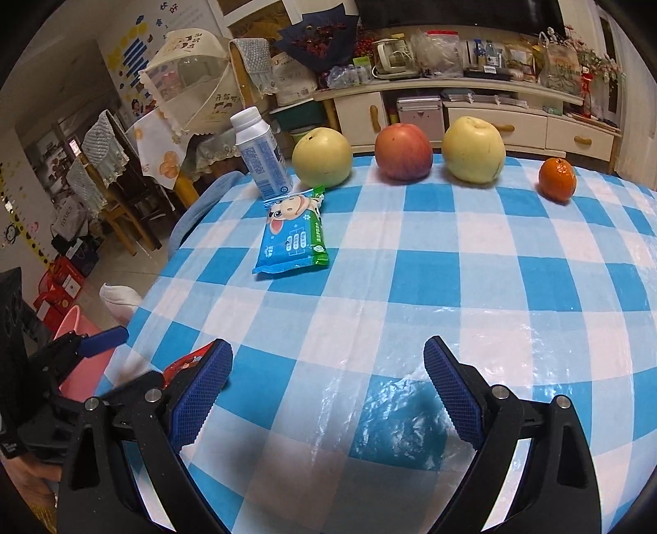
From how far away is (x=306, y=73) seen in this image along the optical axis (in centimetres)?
107.4

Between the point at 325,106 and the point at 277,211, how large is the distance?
3.822ft

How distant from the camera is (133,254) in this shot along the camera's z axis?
1.58 meters

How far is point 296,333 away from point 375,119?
1.22 m

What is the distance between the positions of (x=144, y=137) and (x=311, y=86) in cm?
92.0

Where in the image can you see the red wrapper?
(185, 363)

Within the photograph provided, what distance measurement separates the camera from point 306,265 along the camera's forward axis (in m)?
0.23

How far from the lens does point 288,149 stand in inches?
59.18

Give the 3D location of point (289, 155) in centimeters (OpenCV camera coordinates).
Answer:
(-27.6, -77.7, 154.8)

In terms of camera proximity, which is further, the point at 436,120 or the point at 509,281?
the point at 436,120

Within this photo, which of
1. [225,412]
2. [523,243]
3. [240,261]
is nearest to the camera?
[225,412]

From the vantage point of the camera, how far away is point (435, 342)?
0.339ft

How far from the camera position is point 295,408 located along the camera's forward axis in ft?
0.50

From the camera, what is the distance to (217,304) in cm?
23.8

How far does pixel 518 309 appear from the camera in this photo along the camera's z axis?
0.483 ft

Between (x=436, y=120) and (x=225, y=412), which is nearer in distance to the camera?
(x=225, y=412)

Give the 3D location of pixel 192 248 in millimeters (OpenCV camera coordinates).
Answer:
(-203, -35, 332)

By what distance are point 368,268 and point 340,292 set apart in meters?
0.03
